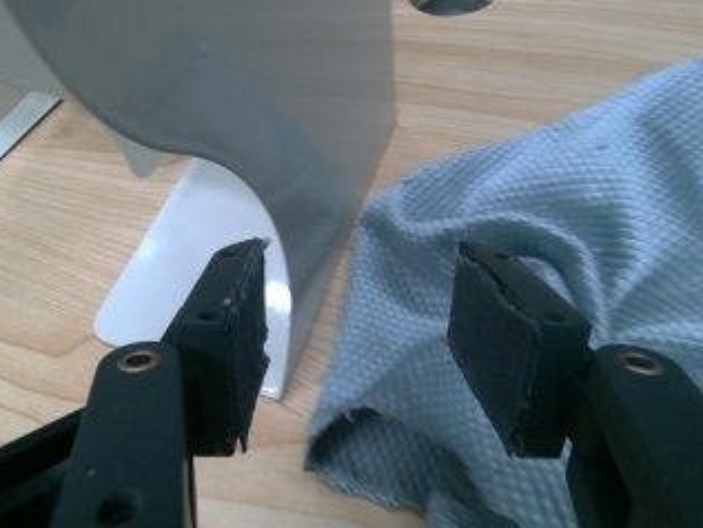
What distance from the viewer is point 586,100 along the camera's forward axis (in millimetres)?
215

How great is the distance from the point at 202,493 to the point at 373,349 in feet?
0.23

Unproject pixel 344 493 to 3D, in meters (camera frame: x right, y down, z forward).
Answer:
(-0.002, 0.068, 0.143)

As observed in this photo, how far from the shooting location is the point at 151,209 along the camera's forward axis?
0.705 ft

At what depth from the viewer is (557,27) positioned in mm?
243

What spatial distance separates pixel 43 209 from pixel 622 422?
25.0 cm

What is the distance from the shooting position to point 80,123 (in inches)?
10.08

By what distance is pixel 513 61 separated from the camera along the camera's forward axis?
0.23 metres

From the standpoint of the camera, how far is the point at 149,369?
67mm

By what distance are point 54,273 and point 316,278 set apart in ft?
0.40

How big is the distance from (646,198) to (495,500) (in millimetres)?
101

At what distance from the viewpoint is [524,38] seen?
243 mm

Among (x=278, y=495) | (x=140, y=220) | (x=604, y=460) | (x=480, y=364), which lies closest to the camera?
(x=604, y=460)

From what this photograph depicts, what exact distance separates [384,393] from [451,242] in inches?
1.95

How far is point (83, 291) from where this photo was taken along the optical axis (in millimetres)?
195

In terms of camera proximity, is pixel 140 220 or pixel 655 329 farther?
pixel 140 220

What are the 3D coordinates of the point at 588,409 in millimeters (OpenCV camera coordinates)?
(34, 21, 72)

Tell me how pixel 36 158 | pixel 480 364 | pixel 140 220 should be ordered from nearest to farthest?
pixel 480 364, pixel 140 220, pixel 36 158

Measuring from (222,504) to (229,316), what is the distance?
0.318 feet

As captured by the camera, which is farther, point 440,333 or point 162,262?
point 162,262

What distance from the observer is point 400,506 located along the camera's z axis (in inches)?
5.46

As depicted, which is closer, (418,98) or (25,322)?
(25,322)

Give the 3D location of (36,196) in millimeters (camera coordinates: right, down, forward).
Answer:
(-158, -34, 230)
